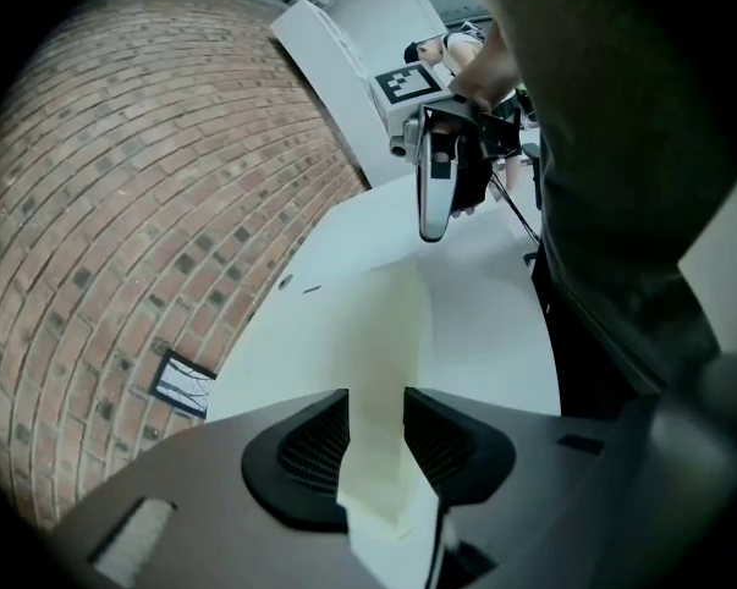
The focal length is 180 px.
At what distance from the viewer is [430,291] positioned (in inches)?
9.74

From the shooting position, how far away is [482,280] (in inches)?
8.52

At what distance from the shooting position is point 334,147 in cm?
96.3

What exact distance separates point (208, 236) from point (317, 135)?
86.2 cm

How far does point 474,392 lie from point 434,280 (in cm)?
15.8

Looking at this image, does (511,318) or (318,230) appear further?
(318,230)

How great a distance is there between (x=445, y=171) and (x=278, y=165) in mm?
754

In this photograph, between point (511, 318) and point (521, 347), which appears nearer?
point (521, 347)

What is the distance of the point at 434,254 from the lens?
29.0 cm

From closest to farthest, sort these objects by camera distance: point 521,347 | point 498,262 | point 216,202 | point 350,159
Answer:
point 521,347, point 498,262, point 216,202, point 350,159

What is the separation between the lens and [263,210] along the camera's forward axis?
1.829 feet

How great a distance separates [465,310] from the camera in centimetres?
20.4

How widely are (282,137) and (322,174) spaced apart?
0.265 m

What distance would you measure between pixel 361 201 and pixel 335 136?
0.765 metres

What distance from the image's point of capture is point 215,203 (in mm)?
417

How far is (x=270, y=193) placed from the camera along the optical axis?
0.586 metres

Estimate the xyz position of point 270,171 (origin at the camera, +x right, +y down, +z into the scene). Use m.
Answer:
(-0.371, -0.467, 0.585)

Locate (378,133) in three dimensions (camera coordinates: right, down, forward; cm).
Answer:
(5.3, -95.9, 90.2)

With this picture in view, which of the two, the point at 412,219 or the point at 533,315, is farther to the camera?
the point at 412,219

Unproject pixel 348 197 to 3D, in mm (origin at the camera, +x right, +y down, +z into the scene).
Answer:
(-119, -587, 1042)

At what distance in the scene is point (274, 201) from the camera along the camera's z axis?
0.598 meters

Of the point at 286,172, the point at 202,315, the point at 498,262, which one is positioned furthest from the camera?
the point at 286,172

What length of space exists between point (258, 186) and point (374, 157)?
809 mm
